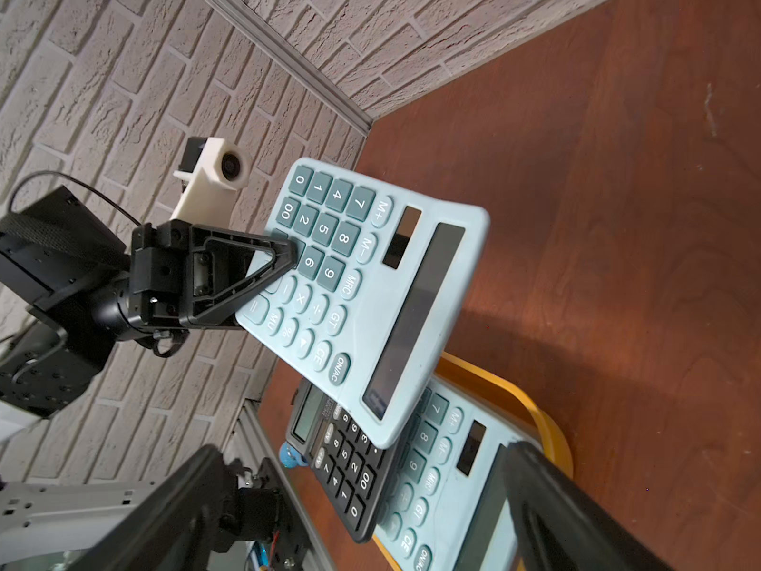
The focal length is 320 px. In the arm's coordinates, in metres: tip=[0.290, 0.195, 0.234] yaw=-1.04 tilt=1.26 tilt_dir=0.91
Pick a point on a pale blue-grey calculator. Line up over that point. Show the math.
Pale blue-grey calculator: at (358, 314)
Going straight down, the gripper lands at: (622, 501)
Gap right in the image ≈ -0.043 m
Gap up in the image ≈ 0.077 m
Image right, in the arm's axes = (cos(yaw), sin(yaw)) = (cos(-1.04), sin(-1.04)) = (0.506, -0.862)
Image up, in the arm's axes = (-sin(yaw), cos(yaw)) = (0.862, 0.506)
Move = gap right · image right + gap up · image up = -0.043 · (0.506, -0.862) + 0.077 · (0.862, 0.506) = (0.045, 0.076) m
Target = tip + move = (0.290, 0.195) + (0.045, 0.076) = (0.335, 0.271) m
Length of the move = √(0.045² + 0.076²) = 0.088 m
Lined up before the move (within 0.02 m)? 0.088 ≥ 0.02, so no
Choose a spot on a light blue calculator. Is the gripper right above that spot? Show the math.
Light blue calculator: at (444, 528)
Going straight down, the gripper lands at: (622, 501)
Gap right in the image ≈ -0.081 m
Gap up in the image ≈ -0.015 m
Image right, in the arm's axes = (cos(yaw), sin(yaw)) = (cos(-1.04), sin(-1.04)) = (0.506, -0.862)
Image up, in the arm's axes = (-sin(yaw), cos(yaw)) = (0.862, 0.506)
Move = gap right · image right + gap up · image up = -0.081 · (0.506, -0.862) + (-0.015) · (0.862, 0.506) = (-0.054, 0.062) m
Target = tip + move = (0.290, 0.195) + (-0.054, 0.062) = (0.236, 0.257) m
Length of the move = √((-0.054)² + 0.062²) = 0.082 m
Lined up (within 0.02 m)? 0.082 ≥ 0.02, so no
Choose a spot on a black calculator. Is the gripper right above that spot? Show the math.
Black calculator: at (352, 468)
Going straight down, the gripper lands at: (622, 501)
Gap right in the image ≈ -0.143 m
Gap up in the image ≈ 0.020 m
Image right, in the arm's axes = (cos(yaw), sin(yaw)) = (cos(-1.04), sin(-1.04)) = (0.506, -0.862)
Image up, in the arm's axes = (-sin(yaw), cos(yaw)) = (0.862, 0.506)
Move = gap right · image right + gap up · image up = -0.143 · (0.506, -0.862) + 0.020 · (0.862, 0.506) = (-0.055, 0.133) m
Target = tip + move = (0.290, 0.195) + (-0.055, 0.133) = (0.235, 0.328) m
Length of the move = √((-0.055)² + 0.133²) = 0.144 m
Lined up (within 0.02 m)? 0.144 ≥ 0.02, so no
